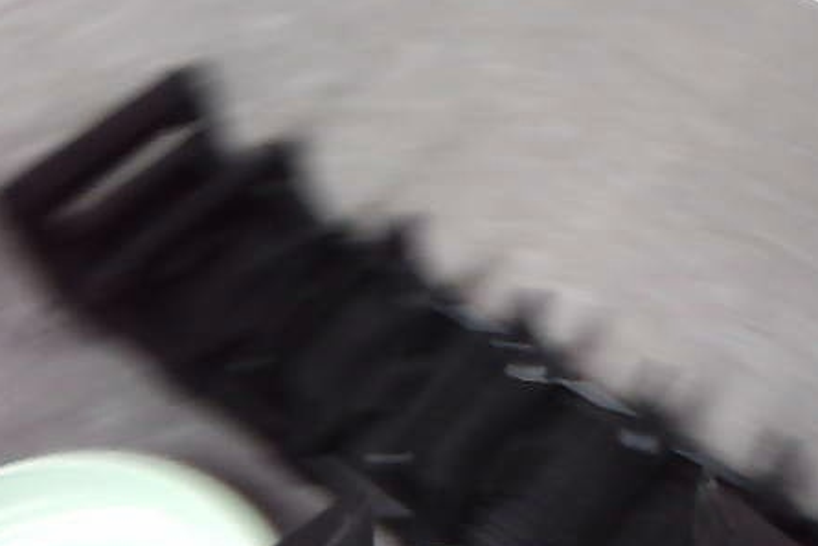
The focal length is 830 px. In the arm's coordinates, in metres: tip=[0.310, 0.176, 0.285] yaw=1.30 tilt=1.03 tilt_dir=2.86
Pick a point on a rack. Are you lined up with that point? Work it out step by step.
Rack: at (392, 412)
Where the gripper would land, going straight down: below the picture
Offset right in the picture ~ -0.060 m
Offset up in the picture ~ 0.143 m
Picture right, in the arm's axes = (cos(yaw), sin(yaw)) = (cos(1.30), sin(1.30)) = (0.267, 0.964)
Picture up, in the arm's axes = (-sin(yaw), cos(yaw)) = (-0.964, 0.267)
Move = offset right * picture right + offset up * picture up = -0.060 * (0.267, 0.964) + 0.143 * (-0.964, 0.267) = (-0.154, -0.020) m
New position = tip + move = (0.310, 0.176) + (-0.154, -0.020) = (0.156, 0.156) m
Distance to move = sqrt((-0.154)**2 + (-0.020)**2) = 0.155 m
Lined up (within 0.02 m)? 0.155 >= 0.02, so no
